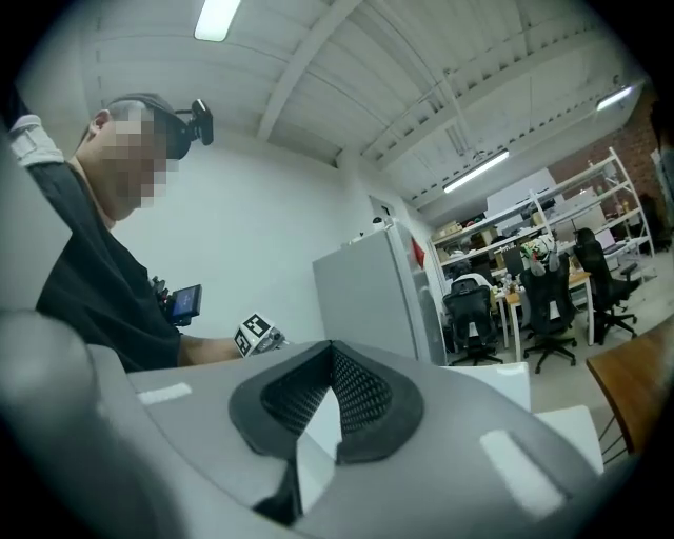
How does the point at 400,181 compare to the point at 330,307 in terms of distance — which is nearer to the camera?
the point at 330,307

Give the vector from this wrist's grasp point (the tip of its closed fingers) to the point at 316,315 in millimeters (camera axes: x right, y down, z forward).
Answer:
(-113, 254, 850)

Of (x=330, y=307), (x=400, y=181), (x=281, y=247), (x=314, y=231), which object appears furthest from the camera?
(x=400, y=181)

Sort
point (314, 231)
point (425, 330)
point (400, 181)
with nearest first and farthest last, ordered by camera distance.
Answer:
point (425, 330)
point (314, 231)
point (400, 181)

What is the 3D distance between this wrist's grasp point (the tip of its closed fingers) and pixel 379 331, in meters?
0.604

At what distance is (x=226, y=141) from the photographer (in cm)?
90.3

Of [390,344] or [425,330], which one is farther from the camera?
[390,344]

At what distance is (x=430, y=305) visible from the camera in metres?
0.697

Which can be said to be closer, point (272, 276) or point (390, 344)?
point (390, 344)

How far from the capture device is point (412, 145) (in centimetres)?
142.2

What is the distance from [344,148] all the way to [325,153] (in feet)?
0.713

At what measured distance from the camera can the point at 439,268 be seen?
2430 mm

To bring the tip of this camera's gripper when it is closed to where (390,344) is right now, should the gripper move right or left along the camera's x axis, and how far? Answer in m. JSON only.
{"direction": "right", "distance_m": 0.231}

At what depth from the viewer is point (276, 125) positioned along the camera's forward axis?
3.651 ft

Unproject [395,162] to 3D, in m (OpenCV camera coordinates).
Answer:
(0.722, -1.252, 1.664)

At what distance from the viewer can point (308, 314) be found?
927 millimetres

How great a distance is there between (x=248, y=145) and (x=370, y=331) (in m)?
1.568

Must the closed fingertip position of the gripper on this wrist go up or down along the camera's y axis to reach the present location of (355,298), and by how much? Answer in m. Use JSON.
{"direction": "down", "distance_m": 0.097}

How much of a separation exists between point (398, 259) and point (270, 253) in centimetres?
70.7

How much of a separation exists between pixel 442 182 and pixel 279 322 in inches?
129.71

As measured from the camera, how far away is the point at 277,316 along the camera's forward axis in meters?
0.814

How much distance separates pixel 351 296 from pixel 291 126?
1.571 meters

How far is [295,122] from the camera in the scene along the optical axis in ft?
3.721

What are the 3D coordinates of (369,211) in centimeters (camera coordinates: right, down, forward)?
(28.8, -47.5, 132.0)

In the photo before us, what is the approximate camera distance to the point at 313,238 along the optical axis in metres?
1.131

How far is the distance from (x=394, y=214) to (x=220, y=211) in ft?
5.078

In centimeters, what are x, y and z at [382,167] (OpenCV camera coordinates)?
(58.3, -121.8, 175.1)
